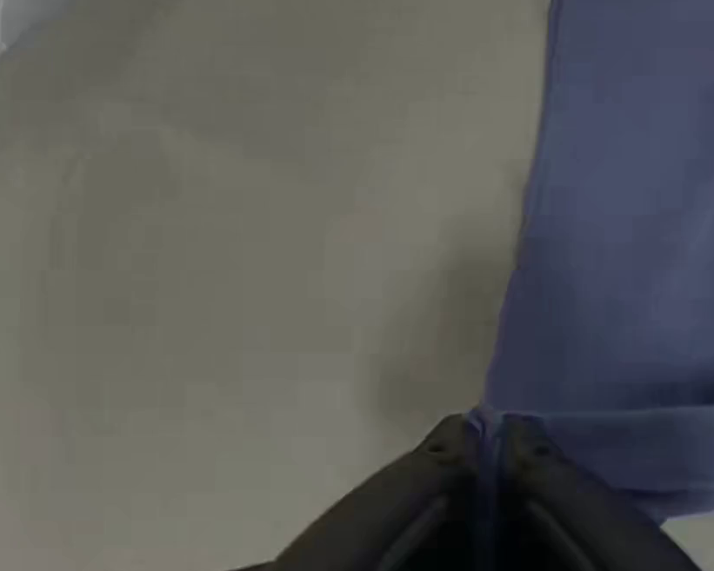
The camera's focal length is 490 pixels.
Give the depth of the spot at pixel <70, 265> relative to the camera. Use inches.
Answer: 11.8 inches
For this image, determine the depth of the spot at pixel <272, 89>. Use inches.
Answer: 13.1 inches
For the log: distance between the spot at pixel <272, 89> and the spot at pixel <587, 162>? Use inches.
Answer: 8.8 inches
